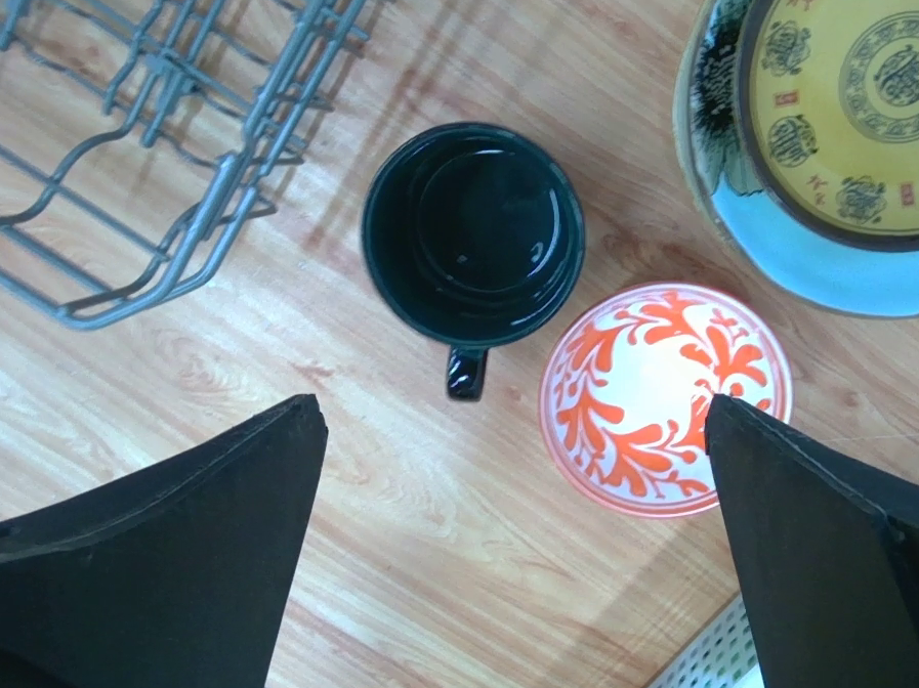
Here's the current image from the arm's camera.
Input: To line up sideways with the dark green mug, should the gripper move to the left or to the right?
Output: left
Input: Would the fingertips end up beyond the dark green mug if the gripper moved forward exactly 10 centimetres? (Y/N)
Output: N
